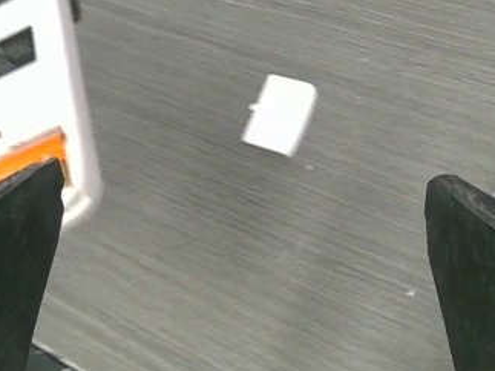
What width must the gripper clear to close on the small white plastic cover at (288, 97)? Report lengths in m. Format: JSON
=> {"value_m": 0.040}
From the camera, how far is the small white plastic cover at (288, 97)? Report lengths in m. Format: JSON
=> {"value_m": 0.431}
